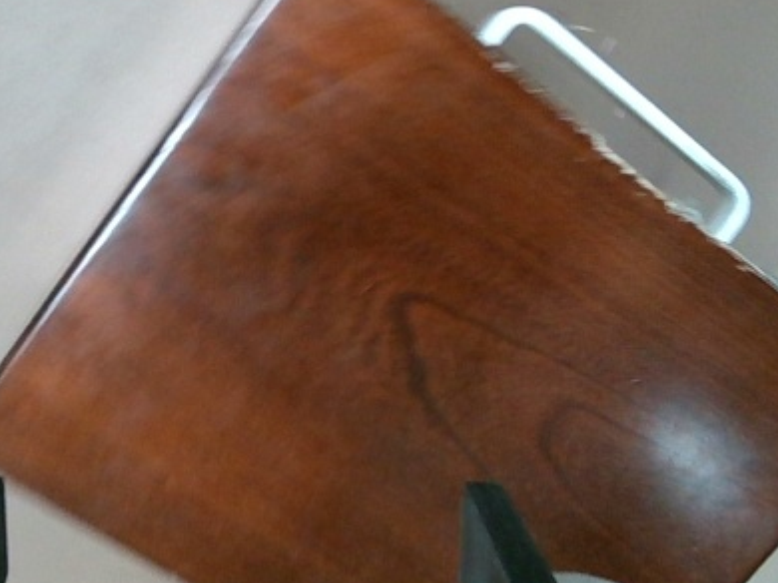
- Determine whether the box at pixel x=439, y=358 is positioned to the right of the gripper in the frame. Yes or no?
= Yes.
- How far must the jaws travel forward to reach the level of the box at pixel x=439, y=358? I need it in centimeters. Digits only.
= 16.1
